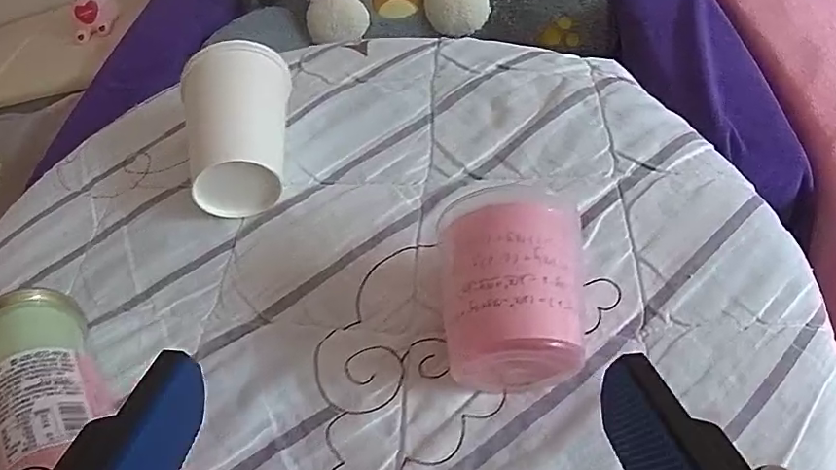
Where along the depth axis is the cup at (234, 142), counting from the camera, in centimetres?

Approximately 32.3 centimetres.

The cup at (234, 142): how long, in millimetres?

Maybe 111 millimetres.

